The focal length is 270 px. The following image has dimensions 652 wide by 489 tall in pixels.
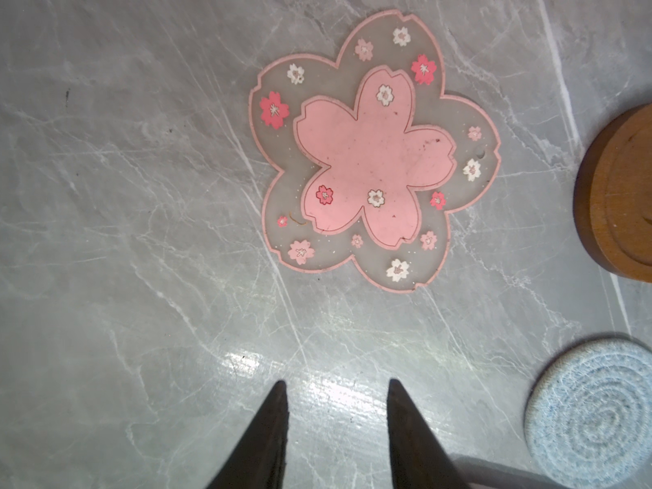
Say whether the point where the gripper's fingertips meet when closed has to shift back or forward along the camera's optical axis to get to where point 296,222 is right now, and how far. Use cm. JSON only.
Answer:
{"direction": "forward", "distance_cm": 7.5}

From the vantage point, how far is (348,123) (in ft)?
0.54

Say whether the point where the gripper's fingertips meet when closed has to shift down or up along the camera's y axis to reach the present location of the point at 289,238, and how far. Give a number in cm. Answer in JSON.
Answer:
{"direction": "up", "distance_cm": 5.3}

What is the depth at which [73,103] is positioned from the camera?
162 millimetres

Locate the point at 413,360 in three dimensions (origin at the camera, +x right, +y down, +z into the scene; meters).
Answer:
(0.060, 0.074, 0.186)

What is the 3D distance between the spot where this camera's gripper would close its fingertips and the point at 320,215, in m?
0.10

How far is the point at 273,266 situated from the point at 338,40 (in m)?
0.13

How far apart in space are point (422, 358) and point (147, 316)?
7.17 inches

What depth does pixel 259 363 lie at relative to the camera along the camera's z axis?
185mm

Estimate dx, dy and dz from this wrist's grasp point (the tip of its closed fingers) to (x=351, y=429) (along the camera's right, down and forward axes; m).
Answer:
(0.015, 0.072, 0.098)

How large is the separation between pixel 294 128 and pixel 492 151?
0.405ft

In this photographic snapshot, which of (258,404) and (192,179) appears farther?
(258,404)

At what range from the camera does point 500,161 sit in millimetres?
168

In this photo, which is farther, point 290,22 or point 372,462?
point 372,462

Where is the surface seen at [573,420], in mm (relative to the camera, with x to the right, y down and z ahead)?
(176, 117, 189)

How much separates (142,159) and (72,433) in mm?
176

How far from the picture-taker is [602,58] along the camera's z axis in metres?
0.16

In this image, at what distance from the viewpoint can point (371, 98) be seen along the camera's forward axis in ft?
0.53

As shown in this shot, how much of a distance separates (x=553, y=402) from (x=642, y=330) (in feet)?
0.27

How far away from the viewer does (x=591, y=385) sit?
0.18 meters

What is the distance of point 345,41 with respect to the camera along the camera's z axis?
0.514 feet

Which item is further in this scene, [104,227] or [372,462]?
[372,462]

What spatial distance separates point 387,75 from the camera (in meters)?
0.16

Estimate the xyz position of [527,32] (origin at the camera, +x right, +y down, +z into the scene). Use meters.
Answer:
(0.123, -0.120, 0.159)

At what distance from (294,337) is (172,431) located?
0.10 meters
